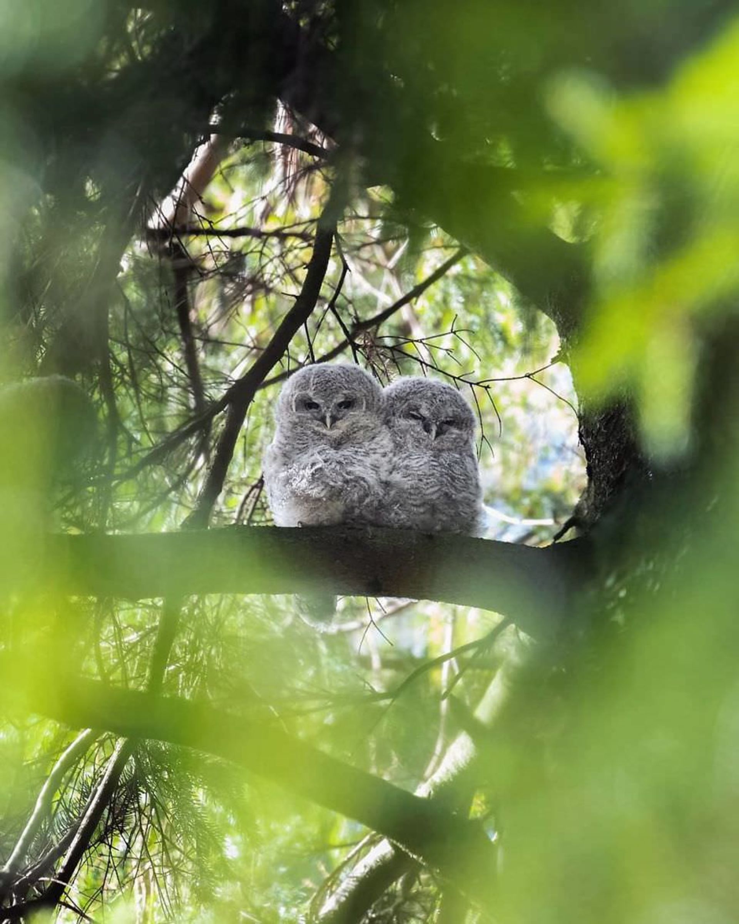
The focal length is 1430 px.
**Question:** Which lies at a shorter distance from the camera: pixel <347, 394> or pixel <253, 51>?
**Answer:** Pixel <253, 51>

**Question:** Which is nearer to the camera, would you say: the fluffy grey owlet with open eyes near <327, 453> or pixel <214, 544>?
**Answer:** Pixel <214, 544>

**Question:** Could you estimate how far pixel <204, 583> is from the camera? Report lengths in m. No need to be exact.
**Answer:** 1.4 m

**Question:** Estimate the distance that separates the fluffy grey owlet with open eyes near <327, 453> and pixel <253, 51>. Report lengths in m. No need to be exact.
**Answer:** 0.5 m

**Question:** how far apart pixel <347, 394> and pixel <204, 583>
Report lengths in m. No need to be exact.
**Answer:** 0.4 m

